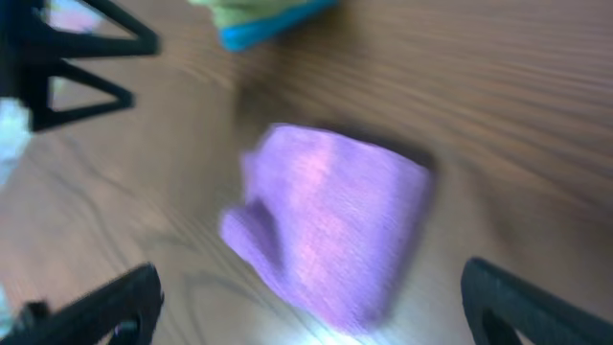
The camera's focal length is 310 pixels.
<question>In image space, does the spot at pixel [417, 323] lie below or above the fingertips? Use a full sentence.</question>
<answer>In the frame, the spot at pixel [417, 323] is below the fingertips.</answer>
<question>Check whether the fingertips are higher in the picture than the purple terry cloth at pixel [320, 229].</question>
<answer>No.</answer>
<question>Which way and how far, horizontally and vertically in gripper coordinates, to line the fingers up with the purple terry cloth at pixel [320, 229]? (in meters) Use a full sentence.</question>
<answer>Move the gripper 0.011 meters to the right and 0.062 meters down.</answer>
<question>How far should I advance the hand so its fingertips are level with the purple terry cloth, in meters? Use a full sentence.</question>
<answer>Along the tool axis, the purple terry cloth sits beyond the tool tip by 0.117 meters.</answer>
